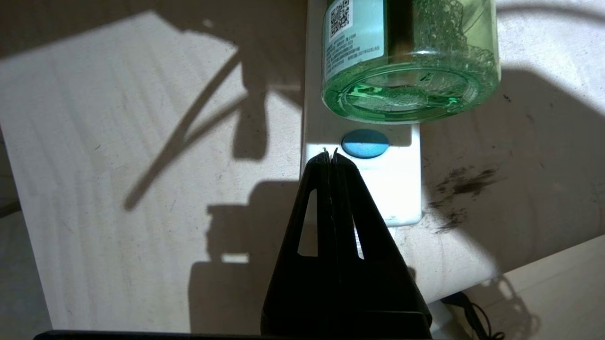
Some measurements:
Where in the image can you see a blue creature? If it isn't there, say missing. missing
What's the distance to the round blue button from the camera position? Use cm. If it isn't there, say missing. The camera is 14.4 cm from the round blue button.
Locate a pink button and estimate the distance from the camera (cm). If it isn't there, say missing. missing
